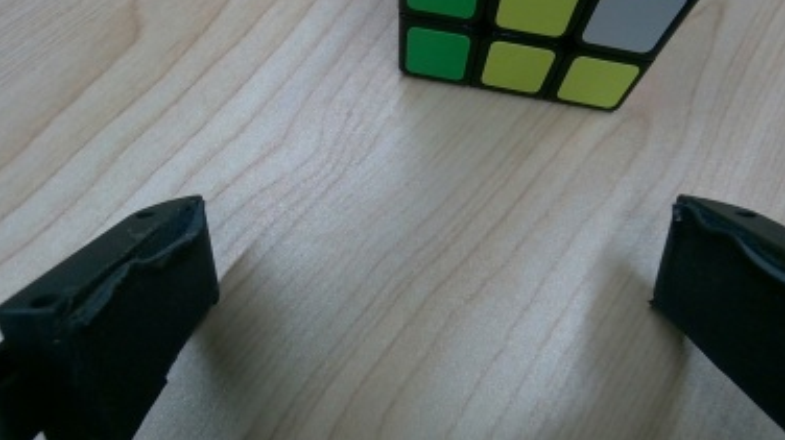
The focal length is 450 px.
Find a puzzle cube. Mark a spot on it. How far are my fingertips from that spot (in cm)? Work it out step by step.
Where the fingertips would meet: at (423, 205), depth: about 10.8 cm
Puzzle cube: at (554, 38), depth: about 9.7 cm
Forward = object depth - fingertip depth = 9.7 - 10.8 = -1.1 cm
Right of the fingertips: about 2.8 cm
Down from the fingertips: about -3.6 cm
Straight-line distance = sqrt(forward^2 + right^2 + down^2) = sqrt((-1.1)^2 + 2.8^2 + (-3.6)^2) = 4.7 cm
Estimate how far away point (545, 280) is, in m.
0.10
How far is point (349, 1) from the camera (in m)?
0.13
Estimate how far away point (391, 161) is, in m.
0.11
